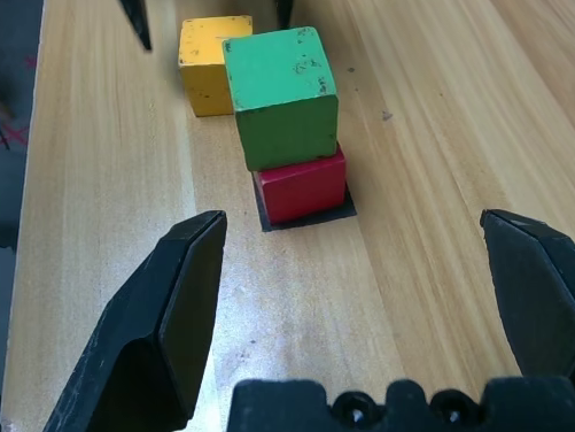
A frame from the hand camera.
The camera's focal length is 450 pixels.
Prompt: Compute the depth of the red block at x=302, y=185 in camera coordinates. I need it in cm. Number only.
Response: 20

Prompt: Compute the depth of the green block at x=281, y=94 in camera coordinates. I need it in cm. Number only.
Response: 17

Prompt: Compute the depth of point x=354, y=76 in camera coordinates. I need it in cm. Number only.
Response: 28

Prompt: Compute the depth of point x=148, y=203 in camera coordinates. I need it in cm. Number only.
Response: 24

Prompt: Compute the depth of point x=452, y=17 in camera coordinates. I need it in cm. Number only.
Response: 30

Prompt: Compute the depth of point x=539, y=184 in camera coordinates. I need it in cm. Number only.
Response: 23

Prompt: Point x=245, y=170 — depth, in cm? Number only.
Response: 24

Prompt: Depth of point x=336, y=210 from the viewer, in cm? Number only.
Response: 23

